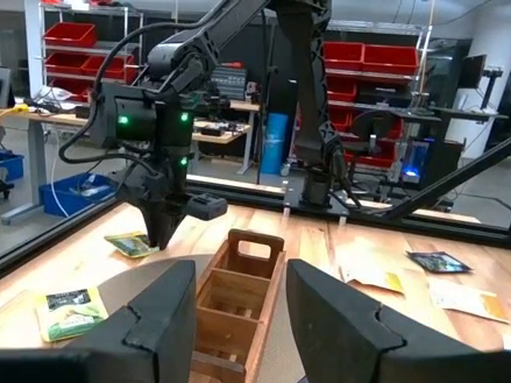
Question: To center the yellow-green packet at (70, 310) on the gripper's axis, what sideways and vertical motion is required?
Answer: Left by 0.154 meters / down by 0.172 meters.

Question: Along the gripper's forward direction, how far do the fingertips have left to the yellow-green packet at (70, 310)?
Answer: Approx. 0.234 meters.

